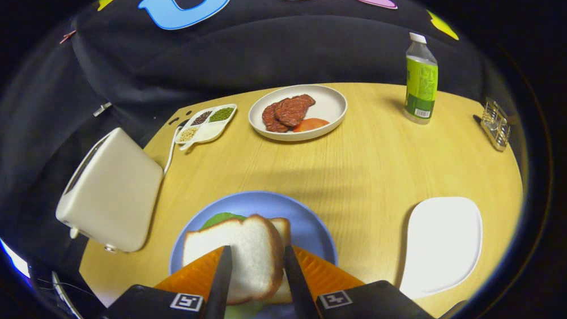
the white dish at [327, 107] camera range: 0.39 m
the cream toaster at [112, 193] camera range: 0.19 m
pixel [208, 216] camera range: 0.23 m
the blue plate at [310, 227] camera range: 0.20 m
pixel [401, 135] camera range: 0.29 m
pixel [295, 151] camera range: 0.32 m
